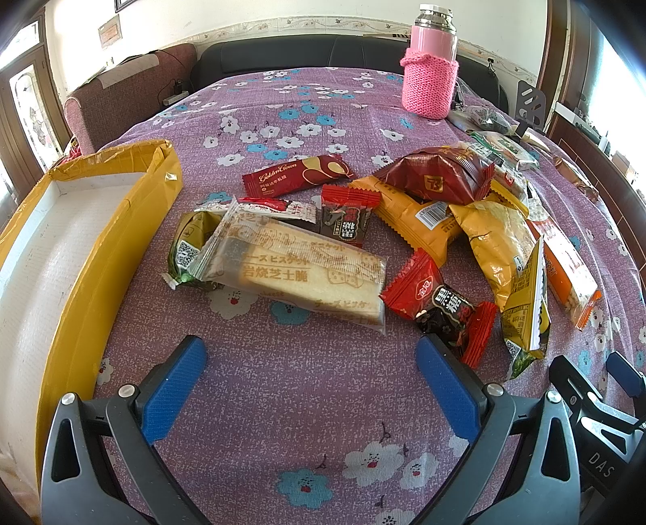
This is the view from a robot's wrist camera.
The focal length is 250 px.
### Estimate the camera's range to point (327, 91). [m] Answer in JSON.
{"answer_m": 0.337}

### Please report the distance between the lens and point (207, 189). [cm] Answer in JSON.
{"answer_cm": 17.7}

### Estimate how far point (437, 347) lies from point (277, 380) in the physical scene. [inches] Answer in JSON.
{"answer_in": 2.7}

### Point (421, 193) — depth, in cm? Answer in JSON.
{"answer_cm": 12.5}

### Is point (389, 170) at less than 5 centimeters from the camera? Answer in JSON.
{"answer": false}

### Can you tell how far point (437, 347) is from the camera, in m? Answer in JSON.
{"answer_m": 0.086}

